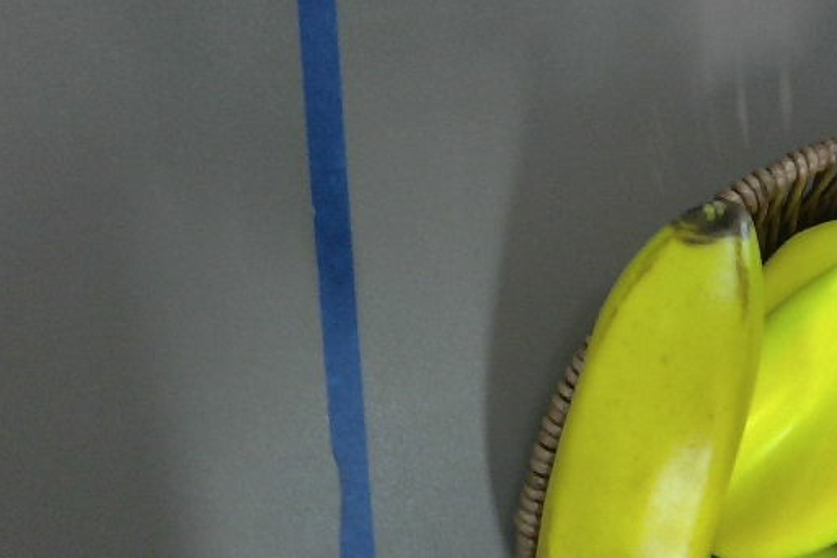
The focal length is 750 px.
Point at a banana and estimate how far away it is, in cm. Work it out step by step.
Location: (656, 416)
Endpoints: (580, 380), (743, 421)
Size in pixels = √((743 - 580)² + (421 - 380)²) = 168 px
Real size ≈ 3.5 cm
Distance from the camera = focal length · real size / size in pixels = 750 · 3.5 / 168 = 15.6 cm
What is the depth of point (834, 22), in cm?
23.5
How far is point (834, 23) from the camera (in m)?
0.23
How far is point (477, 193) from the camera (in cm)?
21.8
